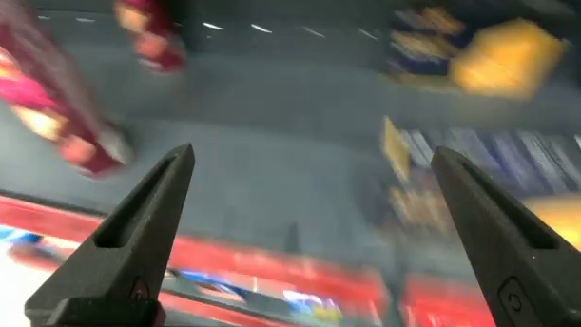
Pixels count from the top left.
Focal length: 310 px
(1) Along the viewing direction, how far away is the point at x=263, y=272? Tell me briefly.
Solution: Its depth is about 29.0 centimetres.
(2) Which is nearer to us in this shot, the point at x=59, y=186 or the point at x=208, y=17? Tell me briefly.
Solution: Pretty sure it's the point at x=59, y=186.
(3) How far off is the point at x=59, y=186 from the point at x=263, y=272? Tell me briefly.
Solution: Close to 26.0 centimetres.
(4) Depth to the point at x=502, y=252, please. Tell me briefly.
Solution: The camera is 8.2 centimetres from the point at x=502, y=252.
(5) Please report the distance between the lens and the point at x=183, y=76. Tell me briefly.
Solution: Around 44.7 centimetres.
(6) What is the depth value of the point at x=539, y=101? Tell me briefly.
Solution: That's 37.3 centimetres.
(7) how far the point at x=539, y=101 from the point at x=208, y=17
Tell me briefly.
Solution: 46.9 centimetres
